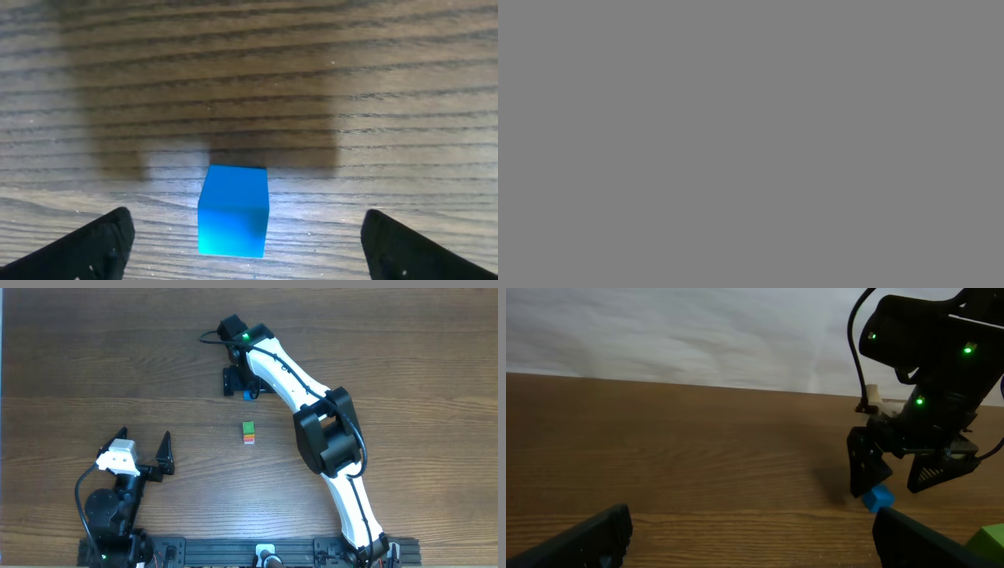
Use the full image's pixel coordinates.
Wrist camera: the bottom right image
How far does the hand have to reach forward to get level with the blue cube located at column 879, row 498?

7.8in

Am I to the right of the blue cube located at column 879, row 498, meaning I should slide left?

No

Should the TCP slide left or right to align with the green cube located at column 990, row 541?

Right

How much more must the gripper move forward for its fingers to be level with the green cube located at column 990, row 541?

3.6in

